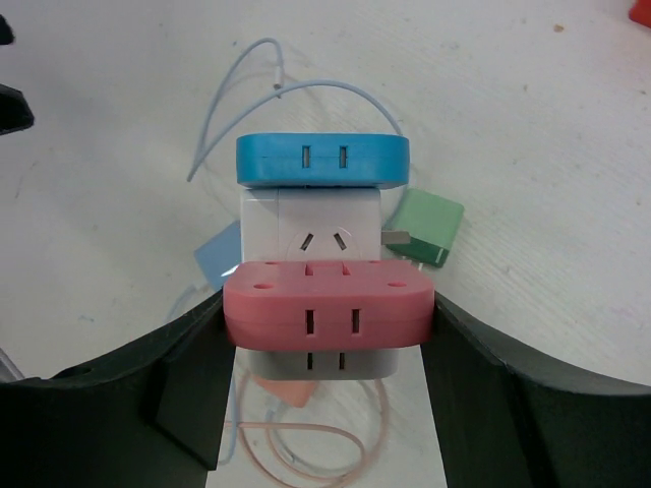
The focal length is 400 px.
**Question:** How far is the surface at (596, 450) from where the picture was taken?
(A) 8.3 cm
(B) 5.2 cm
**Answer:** (B)

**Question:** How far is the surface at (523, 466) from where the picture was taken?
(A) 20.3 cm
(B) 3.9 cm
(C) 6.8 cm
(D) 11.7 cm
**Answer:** (C)

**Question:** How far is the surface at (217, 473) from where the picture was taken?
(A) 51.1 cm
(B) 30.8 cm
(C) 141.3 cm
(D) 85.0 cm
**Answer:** (B)

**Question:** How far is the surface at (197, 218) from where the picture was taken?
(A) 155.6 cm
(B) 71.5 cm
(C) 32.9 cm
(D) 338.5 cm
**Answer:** (C)

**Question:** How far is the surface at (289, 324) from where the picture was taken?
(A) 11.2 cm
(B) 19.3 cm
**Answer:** (A)

